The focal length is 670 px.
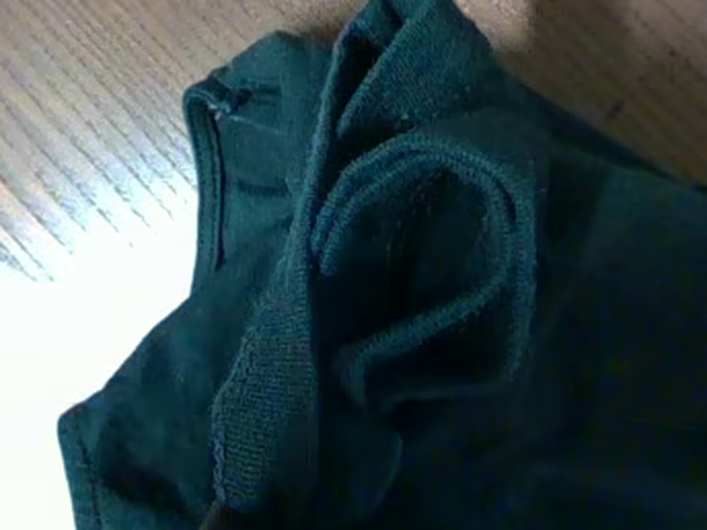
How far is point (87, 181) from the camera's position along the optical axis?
18.9 cm

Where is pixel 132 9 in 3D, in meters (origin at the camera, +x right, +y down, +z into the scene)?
(-0.062, -0.071, 0.180)

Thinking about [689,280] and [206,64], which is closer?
[689,280]

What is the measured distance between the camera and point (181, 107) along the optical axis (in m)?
0.183

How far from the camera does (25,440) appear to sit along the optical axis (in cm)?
20.4

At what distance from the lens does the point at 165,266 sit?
0.190m

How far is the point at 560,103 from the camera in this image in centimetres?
17.3

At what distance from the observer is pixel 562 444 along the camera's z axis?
0.518 ft

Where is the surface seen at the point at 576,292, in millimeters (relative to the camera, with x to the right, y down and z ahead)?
(51, 6, 157)

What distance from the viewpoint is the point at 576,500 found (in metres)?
0.158

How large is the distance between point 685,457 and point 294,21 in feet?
0.469

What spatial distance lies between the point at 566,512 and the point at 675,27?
12.0 centimetres

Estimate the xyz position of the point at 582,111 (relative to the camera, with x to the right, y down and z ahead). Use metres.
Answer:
(0.058, -0.039, 0.173)

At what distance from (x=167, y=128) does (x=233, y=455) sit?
124 millimetres

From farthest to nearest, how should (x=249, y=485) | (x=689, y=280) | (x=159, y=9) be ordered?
(x=159, y=9) > (x=689, y=280) > (x=249, y=485)

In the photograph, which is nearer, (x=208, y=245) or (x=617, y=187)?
(x=617, y=187)

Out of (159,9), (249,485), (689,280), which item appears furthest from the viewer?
(159,9)

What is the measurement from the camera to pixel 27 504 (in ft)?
0.680

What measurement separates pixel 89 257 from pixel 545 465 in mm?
136

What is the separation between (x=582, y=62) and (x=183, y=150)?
0.108 m

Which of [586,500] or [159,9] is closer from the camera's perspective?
[586,500]

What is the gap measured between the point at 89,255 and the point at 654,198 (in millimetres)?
152

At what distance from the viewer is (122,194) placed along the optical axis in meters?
0.188
